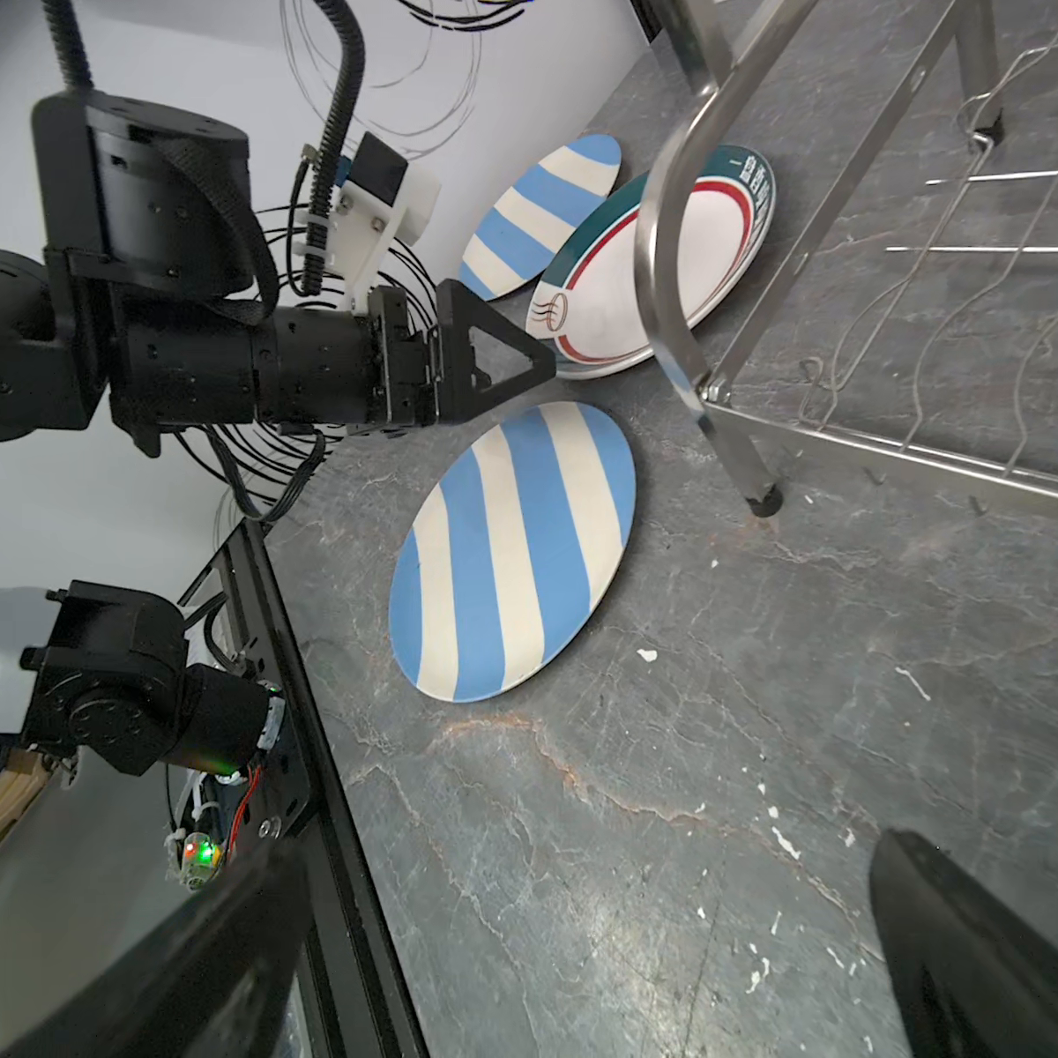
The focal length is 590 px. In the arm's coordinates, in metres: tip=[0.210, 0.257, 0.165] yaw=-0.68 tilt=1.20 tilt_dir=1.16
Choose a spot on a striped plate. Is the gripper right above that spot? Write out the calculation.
Striped plate: at (519, 531)
Where the gripper would land: (842, 935)
Gap right in the image: about -0.147 m
Gap up in the image: about 0.213 m
Image right, in the arm's axes = (cos(yaw), sin(yaw)) = (cos(-0.68), sin(-0.68)) = (0.778, -0.629)
Image up, in the arm's axes = (-sin(yaw), cos(yaw)) = (0.629, 0.778)
Move = gap right * image right + gap up * image up = -0.147 * (0.778, -0.629) + 0.213 * (0.629, 0.778) = (0.020, 0.258) m
Goal = tip + move = (0.210, 0.257) + (0.020, 0.258) = (0.230, 0.515) m
Length of the move = sqrt(0.020^2 + 0.258^2) = 0.259 m
Lined up (within 0.02 m)? 0.259 >= 0.02, so no
